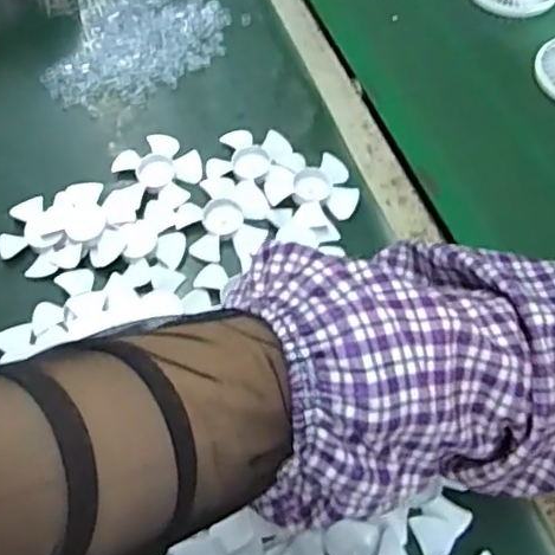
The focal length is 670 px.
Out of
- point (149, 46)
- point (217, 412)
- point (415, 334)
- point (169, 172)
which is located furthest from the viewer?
point (149, 46)

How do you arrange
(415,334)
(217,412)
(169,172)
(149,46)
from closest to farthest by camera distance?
(217,412) → (415,334) → (169,172) → (149,46)

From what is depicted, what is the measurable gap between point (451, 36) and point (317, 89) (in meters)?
0.161

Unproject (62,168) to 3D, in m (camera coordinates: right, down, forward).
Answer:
(-0.180, -0.091, 0.538)

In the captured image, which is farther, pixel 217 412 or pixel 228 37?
pixel 228 37

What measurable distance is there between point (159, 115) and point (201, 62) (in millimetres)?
74

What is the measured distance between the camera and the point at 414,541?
415 millimetres

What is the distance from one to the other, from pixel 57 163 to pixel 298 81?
8.89 inches

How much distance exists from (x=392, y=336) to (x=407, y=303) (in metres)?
0.024

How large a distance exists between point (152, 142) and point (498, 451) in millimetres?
356

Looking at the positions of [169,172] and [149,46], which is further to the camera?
[149,46]

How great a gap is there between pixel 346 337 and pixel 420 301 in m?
0.044

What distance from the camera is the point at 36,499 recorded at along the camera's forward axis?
0.649 ft

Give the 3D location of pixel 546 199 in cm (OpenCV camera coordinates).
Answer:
(21.1, -6.4, 54.1)

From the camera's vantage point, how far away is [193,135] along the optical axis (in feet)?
1.823

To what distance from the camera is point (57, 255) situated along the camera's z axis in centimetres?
49.6

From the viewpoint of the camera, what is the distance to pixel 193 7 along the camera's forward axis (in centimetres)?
62.5

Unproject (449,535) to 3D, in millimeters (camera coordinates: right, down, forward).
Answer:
(96, 143, 417)

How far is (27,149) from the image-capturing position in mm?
559

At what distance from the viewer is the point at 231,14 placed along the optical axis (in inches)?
24.54

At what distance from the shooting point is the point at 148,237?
1.655 ft

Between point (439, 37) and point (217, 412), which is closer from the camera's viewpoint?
point (217, 412)

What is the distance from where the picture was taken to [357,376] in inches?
10.39
